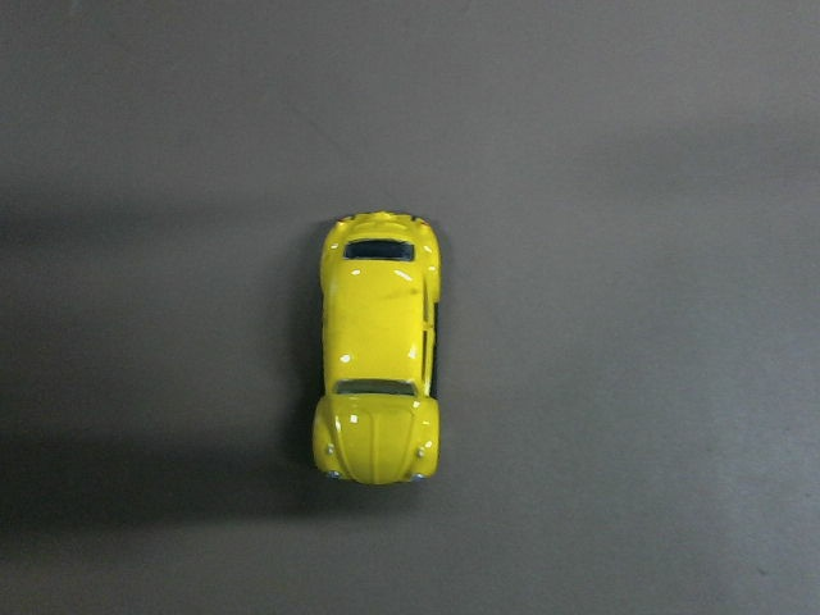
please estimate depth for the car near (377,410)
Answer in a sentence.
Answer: The car near (377,410) is at a depth of 208 mm.
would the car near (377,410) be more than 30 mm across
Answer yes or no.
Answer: yes
